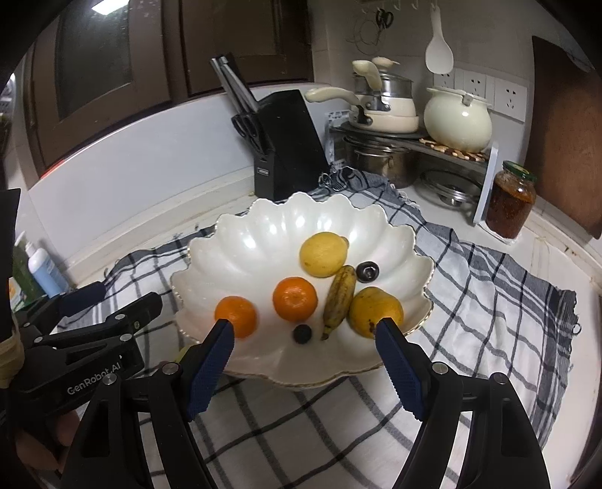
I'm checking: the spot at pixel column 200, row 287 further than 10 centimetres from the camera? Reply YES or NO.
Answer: YES
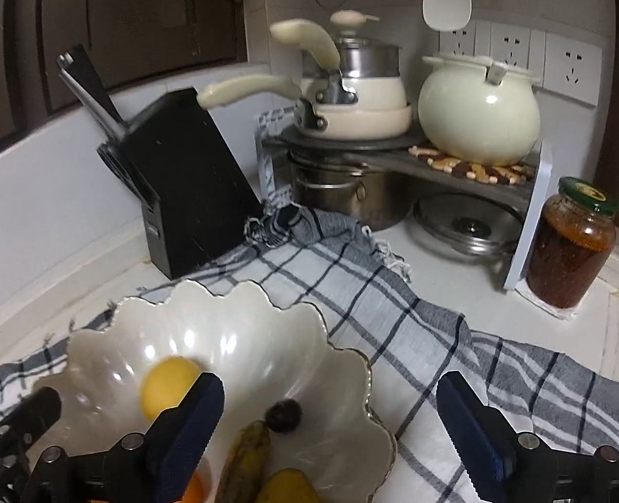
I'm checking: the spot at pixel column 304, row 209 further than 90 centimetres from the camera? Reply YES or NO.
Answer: NO
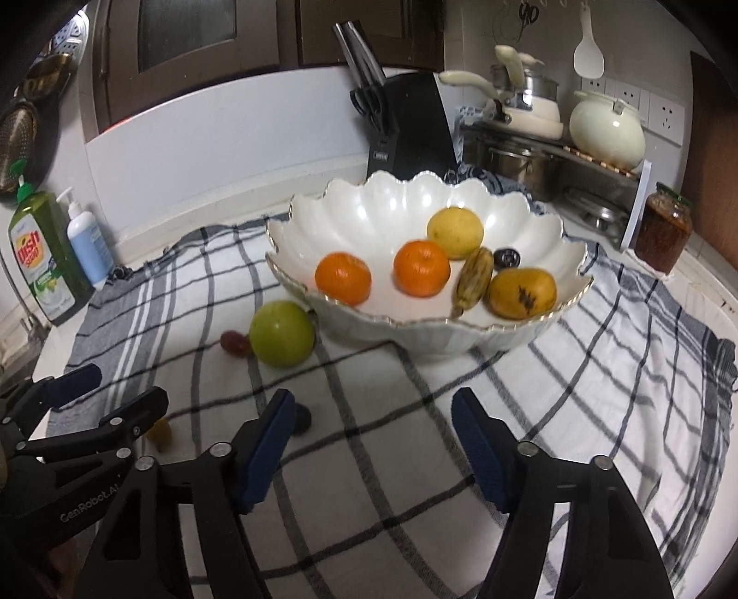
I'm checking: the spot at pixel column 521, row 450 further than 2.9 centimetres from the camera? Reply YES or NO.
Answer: YES
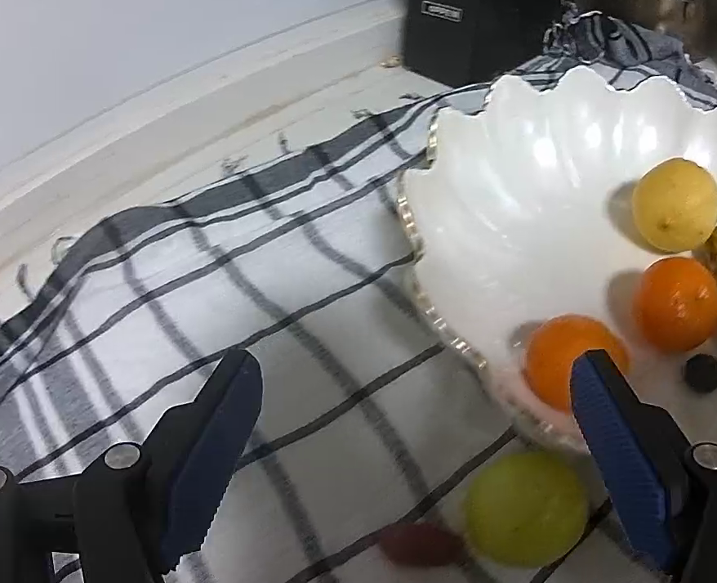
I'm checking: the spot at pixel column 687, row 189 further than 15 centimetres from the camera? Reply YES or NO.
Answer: YES
